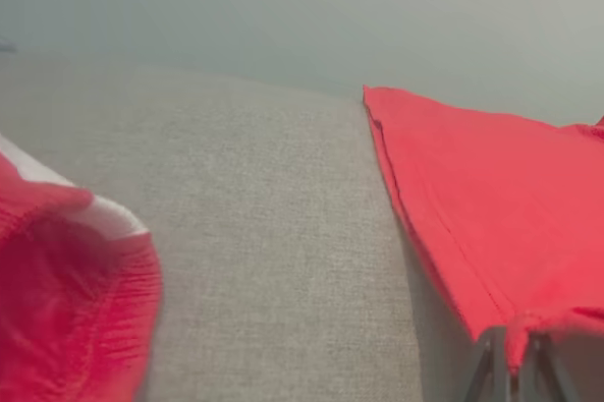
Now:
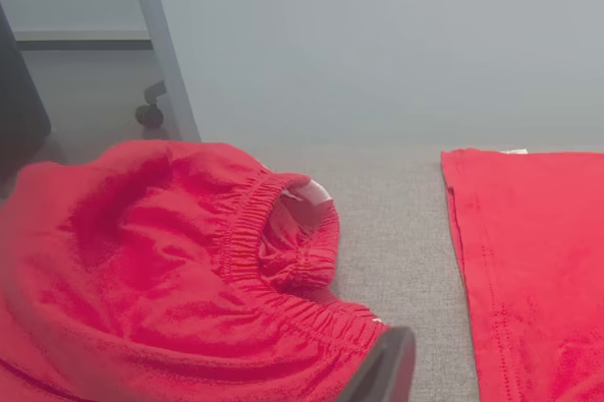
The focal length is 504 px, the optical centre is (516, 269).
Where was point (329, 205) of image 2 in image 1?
[139, 240]
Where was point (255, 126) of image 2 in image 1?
[67, 11]
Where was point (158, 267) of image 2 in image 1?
out of view
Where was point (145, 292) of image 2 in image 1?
out of view
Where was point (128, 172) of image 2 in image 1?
out of view
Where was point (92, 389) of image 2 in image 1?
out of view
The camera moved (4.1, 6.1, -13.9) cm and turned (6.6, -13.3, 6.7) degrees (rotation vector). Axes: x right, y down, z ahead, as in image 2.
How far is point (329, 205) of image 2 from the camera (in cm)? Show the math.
Match in image 1: (139, 240)
Lens distortion: small
With the camera's turn undone = (139, 240) rotated by (-6.6, 13.3, -6.7) degrees = (298, 331)
Disparity in y = 331 - 205 = 126 px
Pixels from centre = 331 - 269 = 62 px
Depth = (focal length · move down - pixels from centre · move ahead) / disparity = (504 · 6.1 - 62 · (-13.9)) / 126 = (3074.4 - (-861.8)) / 126 = 3936.2 / 126 = 31.2 cm
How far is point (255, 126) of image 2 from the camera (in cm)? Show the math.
Match in image 1: (67, 11)
Lens distortion: too large to triangulate
Depth ≈ 70.8 cm
